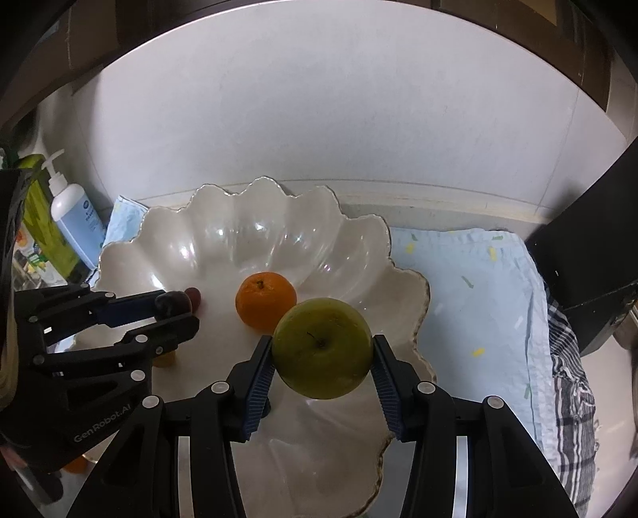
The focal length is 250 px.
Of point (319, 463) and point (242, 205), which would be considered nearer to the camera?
point (319, 463)

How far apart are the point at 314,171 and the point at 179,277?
0.173m

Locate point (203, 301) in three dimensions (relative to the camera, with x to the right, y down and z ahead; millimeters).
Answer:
(-109, 26, 206)

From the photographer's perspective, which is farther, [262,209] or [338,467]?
[262,209]

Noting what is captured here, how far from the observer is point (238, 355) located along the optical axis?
176mm

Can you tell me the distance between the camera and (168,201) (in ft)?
0.817

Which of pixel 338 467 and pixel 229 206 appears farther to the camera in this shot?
pixel 229 206

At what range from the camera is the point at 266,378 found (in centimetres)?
9.5

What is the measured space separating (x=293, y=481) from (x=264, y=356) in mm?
79

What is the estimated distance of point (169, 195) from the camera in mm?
245

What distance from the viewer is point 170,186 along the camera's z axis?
0.774 ft

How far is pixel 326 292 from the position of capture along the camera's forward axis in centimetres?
19.6

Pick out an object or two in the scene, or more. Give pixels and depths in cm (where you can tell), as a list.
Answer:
- orange [265, 301]: 16.9 cm
- green apple [323, 353]: 9.5 cm
- light blue cloth [471, 287]: 20.6 cm
- green bottle [36, 223]

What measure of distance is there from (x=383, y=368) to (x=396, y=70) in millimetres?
217

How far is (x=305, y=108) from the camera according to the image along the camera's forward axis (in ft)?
0.586

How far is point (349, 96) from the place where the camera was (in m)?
0.169

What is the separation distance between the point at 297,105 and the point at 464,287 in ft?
0.742

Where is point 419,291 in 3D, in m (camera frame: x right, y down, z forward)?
(0.057, 0.010, 0.136)
